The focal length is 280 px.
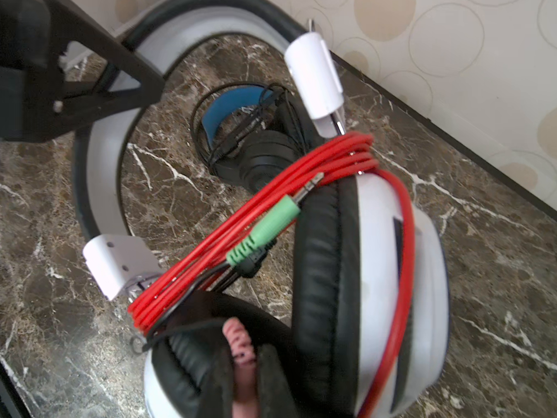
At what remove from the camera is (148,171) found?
0.440 meters

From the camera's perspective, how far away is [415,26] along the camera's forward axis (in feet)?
1.534

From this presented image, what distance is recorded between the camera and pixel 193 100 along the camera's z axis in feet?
1.623

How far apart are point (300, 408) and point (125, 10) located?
29.77 inches

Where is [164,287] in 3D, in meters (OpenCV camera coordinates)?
(-0.055, 0.034, 0.127)

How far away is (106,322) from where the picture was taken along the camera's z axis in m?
0.363

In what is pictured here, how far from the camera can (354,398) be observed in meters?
0.096

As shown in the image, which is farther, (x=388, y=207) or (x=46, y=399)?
(x=46, y=399)

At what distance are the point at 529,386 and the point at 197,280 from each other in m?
0.483

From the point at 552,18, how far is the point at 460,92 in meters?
0.131

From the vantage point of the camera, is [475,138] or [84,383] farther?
[475,138]

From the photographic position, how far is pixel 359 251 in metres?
0.097

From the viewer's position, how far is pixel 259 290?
400 mm

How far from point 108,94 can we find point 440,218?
47.4 centimetres

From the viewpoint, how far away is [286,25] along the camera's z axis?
0.411 ft

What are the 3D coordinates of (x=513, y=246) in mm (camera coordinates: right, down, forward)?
(346, 51, 464)

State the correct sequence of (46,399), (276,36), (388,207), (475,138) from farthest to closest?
(475,138), (46,399), (276,36), (388,207)

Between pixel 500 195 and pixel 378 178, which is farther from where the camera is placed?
pixel 500 195

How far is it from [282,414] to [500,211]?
539 mm

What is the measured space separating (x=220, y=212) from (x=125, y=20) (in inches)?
19.78

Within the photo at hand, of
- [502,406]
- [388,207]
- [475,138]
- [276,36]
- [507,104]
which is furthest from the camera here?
[475,138]

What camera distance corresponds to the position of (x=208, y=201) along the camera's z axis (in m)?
0.435

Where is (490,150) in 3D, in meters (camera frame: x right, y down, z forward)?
(0.356, -0.095, 0.520)
